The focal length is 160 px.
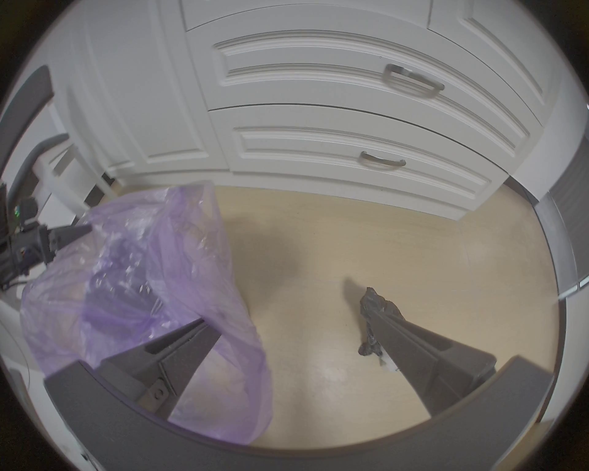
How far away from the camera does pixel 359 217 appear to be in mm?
437

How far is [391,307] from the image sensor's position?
0.237m

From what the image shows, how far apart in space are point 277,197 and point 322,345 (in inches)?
16.17

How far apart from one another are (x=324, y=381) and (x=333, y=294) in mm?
191

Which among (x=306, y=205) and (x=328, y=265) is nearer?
(x=328, y=265)

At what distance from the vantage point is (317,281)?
1.176ft

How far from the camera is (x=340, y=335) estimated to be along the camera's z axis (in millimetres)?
299

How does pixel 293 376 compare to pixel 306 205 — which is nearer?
pixel 293 376

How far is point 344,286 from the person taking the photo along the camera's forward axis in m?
0.349

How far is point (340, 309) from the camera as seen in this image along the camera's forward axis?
32.5 centimetres

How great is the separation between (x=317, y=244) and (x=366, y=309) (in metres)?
0.201

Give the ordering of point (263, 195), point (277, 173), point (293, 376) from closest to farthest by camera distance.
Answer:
point (293, 376)
point (277, 173)
point (263, 195)

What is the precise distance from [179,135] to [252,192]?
0.903 ft

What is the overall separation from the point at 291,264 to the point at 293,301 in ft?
0.287

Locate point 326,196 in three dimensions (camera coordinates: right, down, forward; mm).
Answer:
(100, -120, 474)

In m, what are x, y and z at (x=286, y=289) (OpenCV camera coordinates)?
(-0.017, 0.123, 0.351)

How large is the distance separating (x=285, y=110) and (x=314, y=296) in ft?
1.297

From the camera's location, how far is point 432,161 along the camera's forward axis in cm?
27.6

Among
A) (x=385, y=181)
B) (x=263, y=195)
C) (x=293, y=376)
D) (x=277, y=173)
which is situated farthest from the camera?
(x=263, y=195)

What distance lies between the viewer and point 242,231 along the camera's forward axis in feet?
1.401

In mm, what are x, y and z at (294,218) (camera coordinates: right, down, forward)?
(4, -48, 441)

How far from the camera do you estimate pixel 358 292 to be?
13.44 inches

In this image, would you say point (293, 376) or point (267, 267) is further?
point (267, 267)
